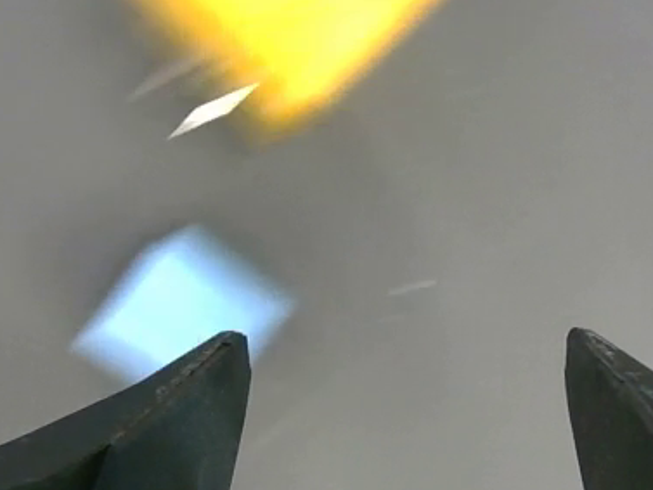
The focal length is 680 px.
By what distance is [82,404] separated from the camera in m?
0.234

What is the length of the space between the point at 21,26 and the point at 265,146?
8.5 cm

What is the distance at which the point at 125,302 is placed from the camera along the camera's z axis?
0.213 meters

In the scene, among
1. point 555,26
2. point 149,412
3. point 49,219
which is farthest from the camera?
point 555,26

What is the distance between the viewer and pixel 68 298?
0.762ft

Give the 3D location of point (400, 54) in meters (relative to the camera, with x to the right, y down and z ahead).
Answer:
(0.028, -0.070, 0.249)

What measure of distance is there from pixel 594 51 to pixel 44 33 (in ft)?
0.659

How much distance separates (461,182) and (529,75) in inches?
1.99

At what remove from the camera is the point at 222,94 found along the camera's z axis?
237mm

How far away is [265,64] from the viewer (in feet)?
0.600

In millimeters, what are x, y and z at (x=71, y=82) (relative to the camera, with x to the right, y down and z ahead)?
(-82, -53, 231)

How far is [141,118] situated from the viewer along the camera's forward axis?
234 millimetres

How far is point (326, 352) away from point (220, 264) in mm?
50

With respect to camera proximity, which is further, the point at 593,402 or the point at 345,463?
the point at 345,463

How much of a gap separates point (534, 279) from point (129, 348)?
0.496 feet

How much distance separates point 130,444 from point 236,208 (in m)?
0.154

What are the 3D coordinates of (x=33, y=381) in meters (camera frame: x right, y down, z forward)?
(-0.096, 0.045, 0.232)

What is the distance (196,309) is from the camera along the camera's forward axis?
0.219 m

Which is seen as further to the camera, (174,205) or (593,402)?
(174,205)

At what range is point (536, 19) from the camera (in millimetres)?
257

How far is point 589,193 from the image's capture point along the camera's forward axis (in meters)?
0.264

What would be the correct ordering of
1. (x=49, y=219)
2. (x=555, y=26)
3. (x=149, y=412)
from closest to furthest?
(x=149, y=412) < (x=49, y=219) < (x=555, y=26)

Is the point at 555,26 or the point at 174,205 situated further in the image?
the point at 555,26
